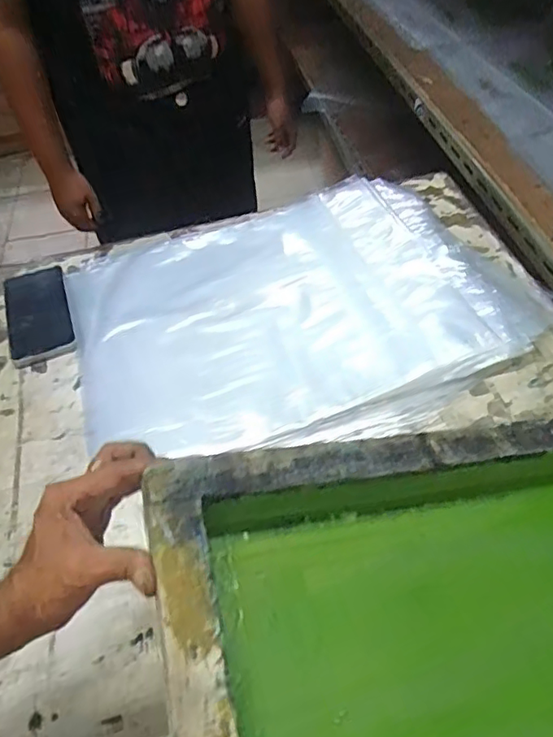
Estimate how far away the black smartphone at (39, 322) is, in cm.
75.5
